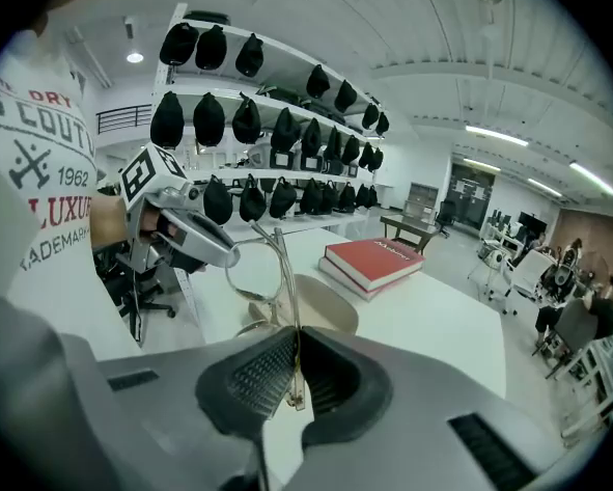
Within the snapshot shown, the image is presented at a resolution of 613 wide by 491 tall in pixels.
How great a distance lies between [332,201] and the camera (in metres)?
1.239

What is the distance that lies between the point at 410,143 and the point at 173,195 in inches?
224.79

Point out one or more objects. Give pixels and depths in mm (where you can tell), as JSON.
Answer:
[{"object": "glasses", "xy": [272, 278]}, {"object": "case", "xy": [327, 302], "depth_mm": 263}]

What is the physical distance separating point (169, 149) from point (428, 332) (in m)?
1.087

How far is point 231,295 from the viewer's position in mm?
315

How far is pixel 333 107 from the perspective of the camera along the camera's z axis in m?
1.167

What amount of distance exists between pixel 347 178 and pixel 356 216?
0.547m

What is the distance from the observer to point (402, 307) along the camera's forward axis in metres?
0.323

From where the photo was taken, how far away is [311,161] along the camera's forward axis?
1218mm

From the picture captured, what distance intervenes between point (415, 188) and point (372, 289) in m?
5.255

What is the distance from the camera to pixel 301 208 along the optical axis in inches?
45.64

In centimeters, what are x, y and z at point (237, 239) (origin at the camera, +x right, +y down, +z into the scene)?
(-38.7, -3.5, 82.7)

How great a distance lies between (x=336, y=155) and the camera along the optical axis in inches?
43.91

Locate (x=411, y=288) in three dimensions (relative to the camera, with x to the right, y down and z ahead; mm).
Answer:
(298, 120, 391)

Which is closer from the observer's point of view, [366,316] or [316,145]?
[366,316]

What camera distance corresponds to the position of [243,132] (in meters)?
0.652

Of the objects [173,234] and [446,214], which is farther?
[446,214]

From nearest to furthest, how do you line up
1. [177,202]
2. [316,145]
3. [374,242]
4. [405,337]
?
[177,202], [405,337], [374,242], [316,145]
